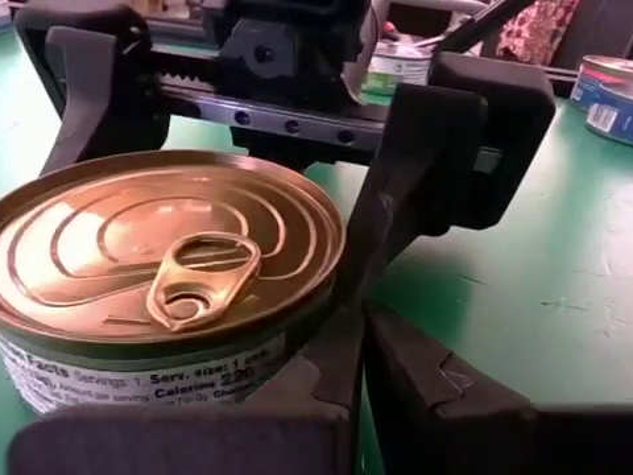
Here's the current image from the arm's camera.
Prompt: The spot at <491, 290> is how far from the camera? Use cm. Roughly is fine. Answer in a sentence.
Response: The z-distance from the camera to the spot at <491, 290> is 15 cm.

Prompt: The spot at <455, 108> is how far from the camera? Use cm. Roughly is fine. Answer in a sentence.
Response: The z-distance from the camera to the spot at <455, 108> is 13 cm.

Prompt: The spot at <575, 214> is how far from the camera? Use cm. Roughly is fine. Answer in a sentence.
Response: The z-distance from the camera to the spot at <575, 214> is 21 cm.

Prompt: The spot at <625, 319> is how far from the camera? Use cm. Roughly is fine. Answer in a sentence.
Response: The z-distance from the camera to the spot at <625, 319> is 15 cm.

Prompt: The spot at <128, 345> is how far from the camera? Use cm. Roughly is fine. Answer in a sentence.
Response: The z-distance from the camera to the spot at <128, 345> is 8 cm.

Prompt: The spot at <32, 403> is how far from the camera? Use cm. Roughly is fine. Answer in a sentence.
Response: The z-distance from the camera to the spot at <32, 403> is 9 cm.

Prompt: What depth does the camera see the spot at <107, 85> at? Use cm. Roughly is fine. Answer in a sentence.
Response: The spot at <107, 85> appears at a camera distance of 15 cm.

Prompt: The spot at <625, 319> is how far from the spot at <32, 403>? Use cm. Roughly is fine. Answer in a sentence.
Response: The direct distance between the spot at <32, 403> and the spot at <625, 319> works out to 18 cm.

